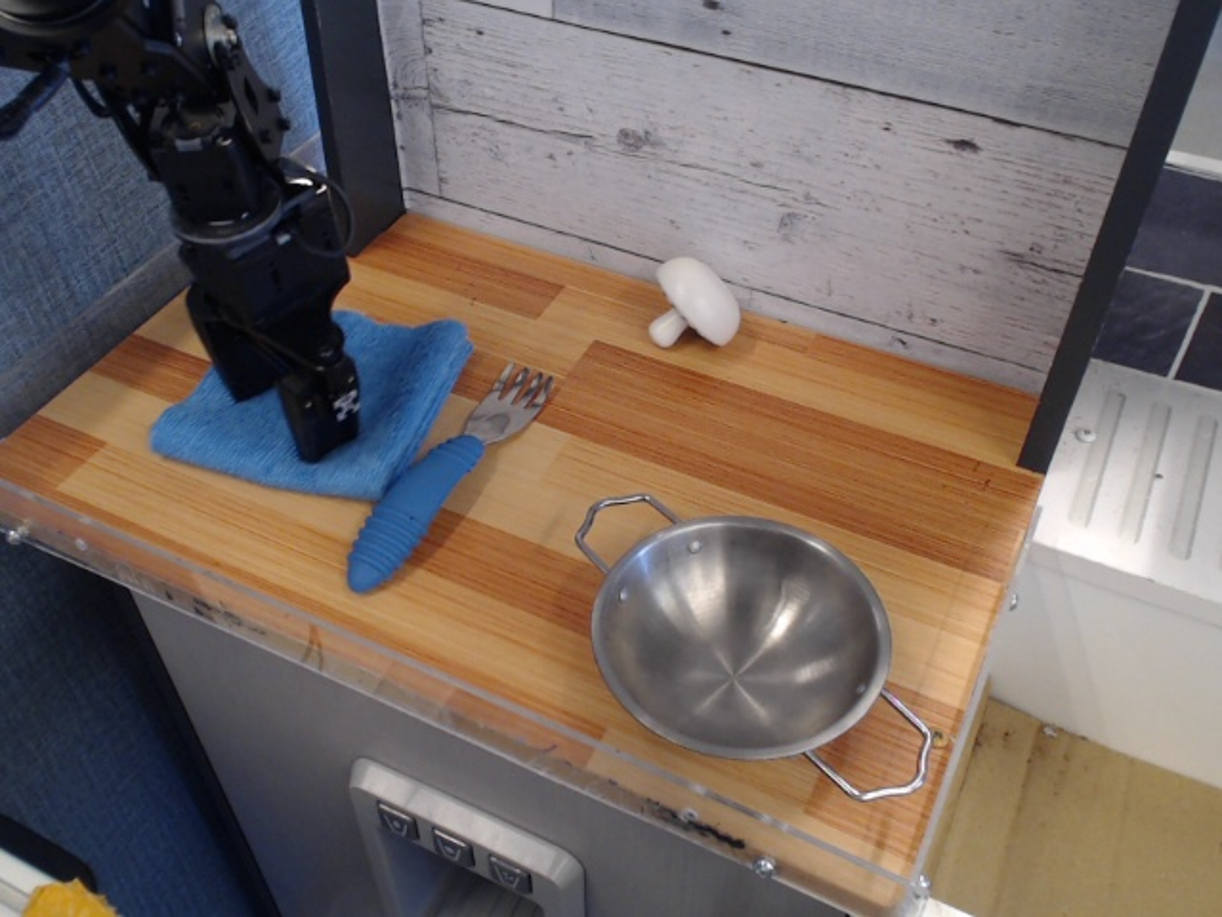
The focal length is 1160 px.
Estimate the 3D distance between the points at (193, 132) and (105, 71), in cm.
5.3
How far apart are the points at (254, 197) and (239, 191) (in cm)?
0.6
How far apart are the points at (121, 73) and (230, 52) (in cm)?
3.6
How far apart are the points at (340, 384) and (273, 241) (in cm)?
5.8
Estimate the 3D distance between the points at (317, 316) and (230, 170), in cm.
6.9
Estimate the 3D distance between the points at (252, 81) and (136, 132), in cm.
4.3
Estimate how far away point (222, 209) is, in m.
0.41
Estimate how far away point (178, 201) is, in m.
0.40
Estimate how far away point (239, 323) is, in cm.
44.8
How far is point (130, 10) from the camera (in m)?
0.29
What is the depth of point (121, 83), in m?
0.36
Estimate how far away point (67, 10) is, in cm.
28.6
